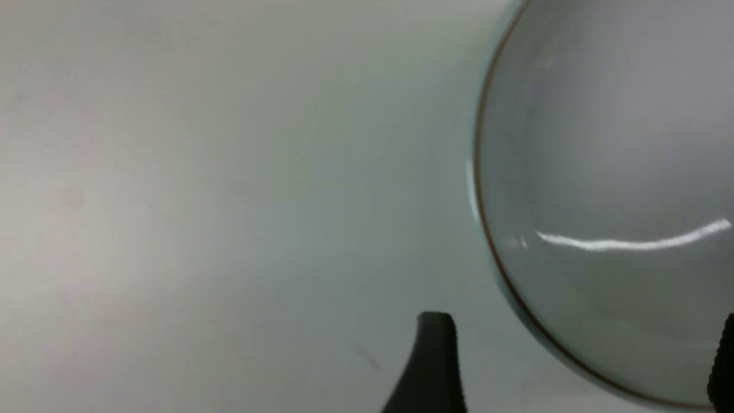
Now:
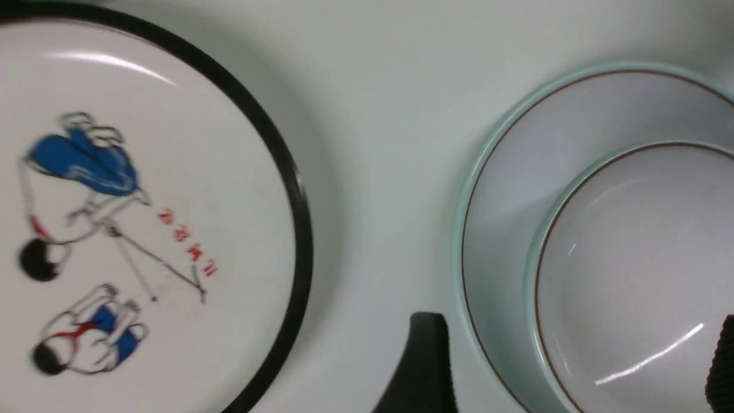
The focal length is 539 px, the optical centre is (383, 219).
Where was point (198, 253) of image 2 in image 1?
out of view
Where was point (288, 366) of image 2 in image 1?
out of view
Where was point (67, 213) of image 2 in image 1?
out of view
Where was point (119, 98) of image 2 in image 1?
out of view
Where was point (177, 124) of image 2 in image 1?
out of view
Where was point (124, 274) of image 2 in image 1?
out of view
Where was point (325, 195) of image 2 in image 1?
out of view
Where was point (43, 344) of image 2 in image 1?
out of view
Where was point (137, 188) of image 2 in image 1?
out of view
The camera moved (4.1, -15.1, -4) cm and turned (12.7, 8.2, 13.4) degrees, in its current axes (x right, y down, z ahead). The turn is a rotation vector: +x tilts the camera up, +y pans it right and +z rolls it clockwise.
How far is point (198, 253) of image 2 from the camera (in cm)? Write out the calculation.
In image 1: out of view, so can't triangulate
Estimated depth ≈ 23.1 cm
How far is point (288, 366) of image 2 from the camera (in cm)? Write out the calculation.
In image 1: out of view, so can't triangulate
Estimated depth ≈ 24.2 cm
